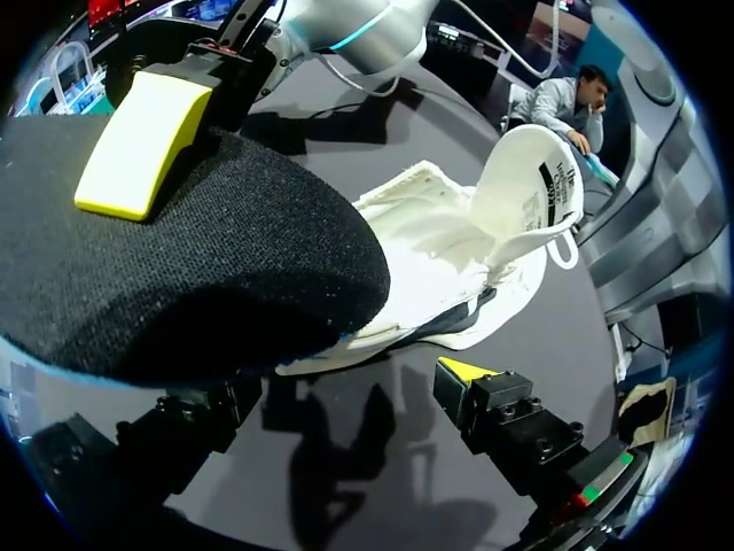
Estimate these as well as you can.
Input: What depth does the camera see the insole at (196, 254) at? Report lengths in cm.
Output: 4.1 cm
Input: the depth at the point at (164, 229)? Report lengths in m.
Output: 0.038 m
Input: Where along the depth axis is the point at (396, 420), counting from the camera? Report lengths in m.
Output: 0.169 m
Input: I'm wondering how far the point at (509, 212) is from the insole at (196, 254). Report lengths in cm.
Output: 14.7 cm
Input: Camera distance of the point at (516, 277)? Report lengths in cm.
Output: 17.3 cm
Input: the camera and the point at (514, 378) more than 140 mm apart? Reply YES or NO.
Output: NO
